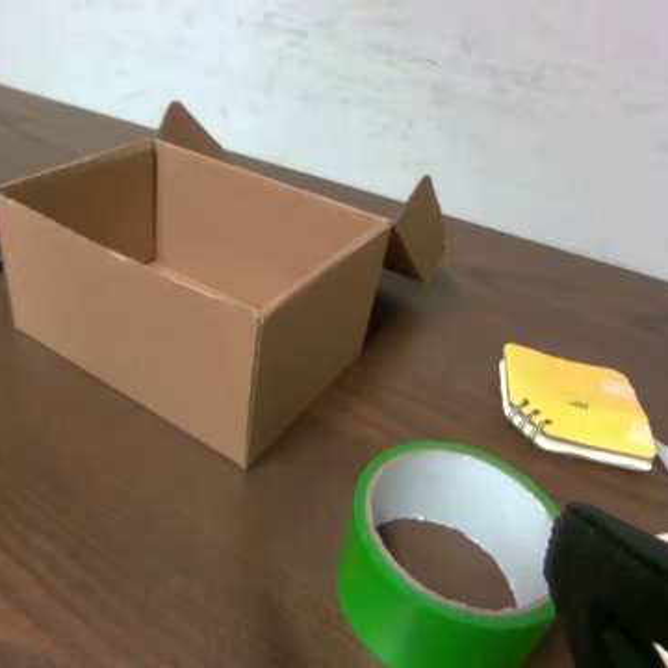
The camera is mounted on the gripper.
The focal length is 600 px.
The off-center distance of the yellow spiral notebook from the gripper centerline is 18.3 cm right.
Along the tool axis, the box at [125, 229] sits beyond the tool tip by 35.5 cm.
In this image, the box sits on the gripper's left.
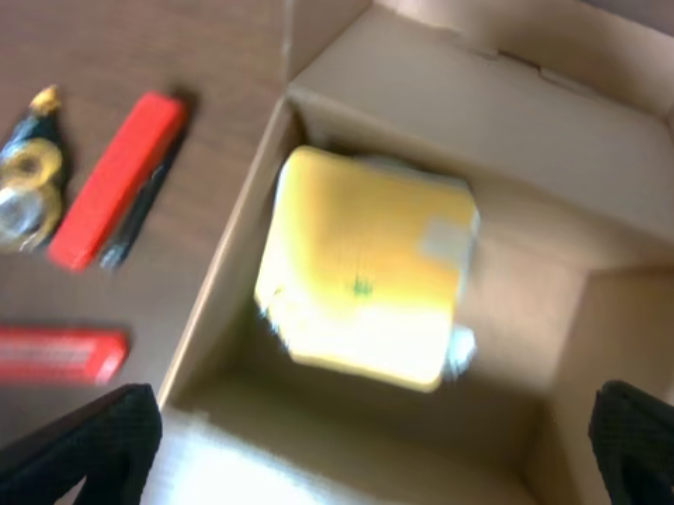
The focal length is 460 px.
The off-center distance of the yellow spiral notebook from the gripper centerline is 0.3 cm left.
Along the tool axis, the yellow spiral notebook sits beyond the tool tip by 9.4 cm.
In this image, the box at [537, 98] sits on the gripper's right.
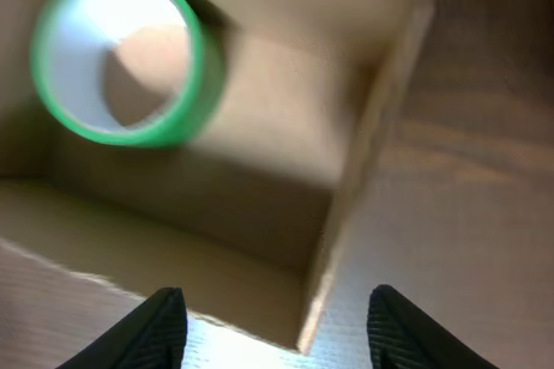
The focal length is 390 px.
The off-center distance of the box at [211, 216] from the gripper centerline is 4.0 cm left.
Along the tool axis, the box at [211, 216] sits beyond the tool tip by 13.3 cm.
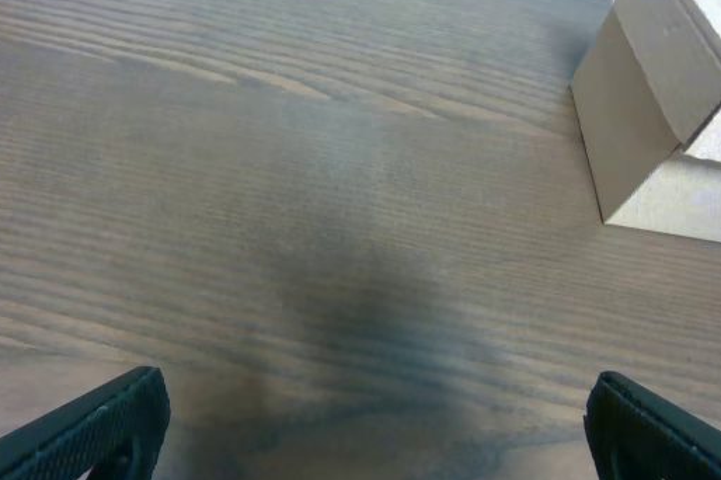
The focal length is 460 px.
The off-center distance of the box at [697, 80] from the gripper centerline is 14.3 cm right.
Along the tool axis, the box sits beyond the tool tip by 13.9 cm.
